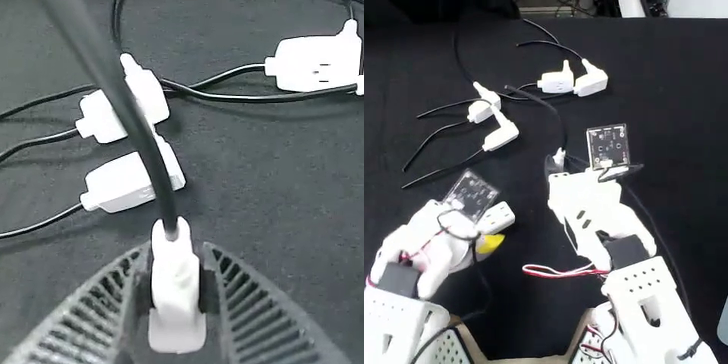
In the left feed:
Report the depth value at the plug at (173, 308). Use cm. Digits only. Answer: 12.1
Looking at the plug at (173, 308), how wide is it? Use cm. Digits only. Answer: 1.3
